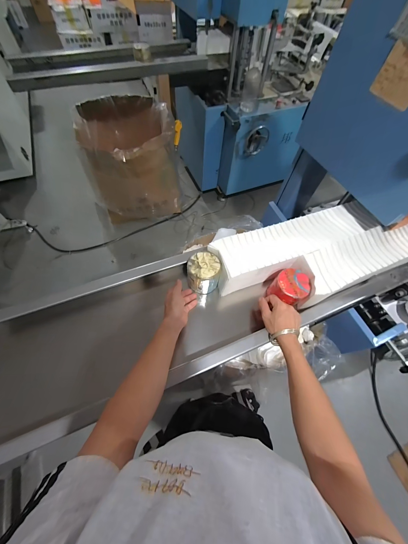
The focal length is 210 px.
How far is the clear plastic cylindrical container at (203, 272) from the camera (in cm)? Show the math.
Edge pixels: (203, 250), (203, 295)
Physical size: about 12.1 cm
Size in the image = 295 - 250 = 45 px
Depth = focal length * physical size / size in the image = 210 * 12.1 / 45 = 56.5 cm
